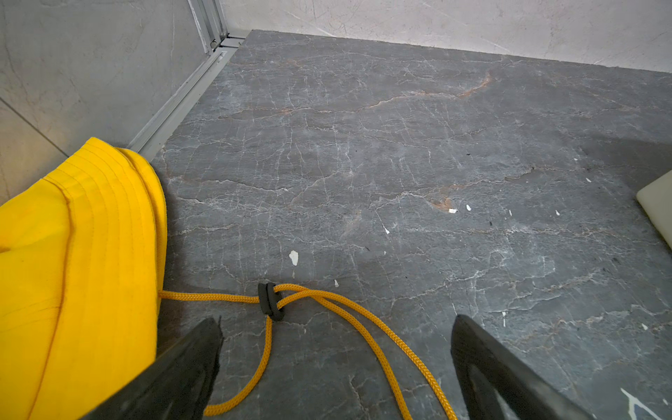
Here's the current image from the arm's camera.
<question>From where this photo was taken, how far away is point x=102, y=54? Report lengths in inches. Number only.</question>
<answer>9.6</answer>
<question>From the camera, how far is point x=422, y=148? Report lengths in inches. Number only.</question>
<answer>9.0</answer>
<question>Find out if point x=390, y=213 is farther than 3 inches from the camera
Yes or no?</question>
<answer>yes</answer>
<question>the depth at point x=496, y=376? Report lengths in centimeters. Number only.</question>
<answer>6.6</answer>
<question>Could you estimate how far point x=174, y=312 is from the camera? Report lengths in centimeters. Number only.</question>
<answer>14.4</answer>
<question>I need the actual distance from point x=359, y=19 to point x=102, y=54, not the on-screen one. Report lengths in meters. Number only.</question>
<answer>0.323</answer>
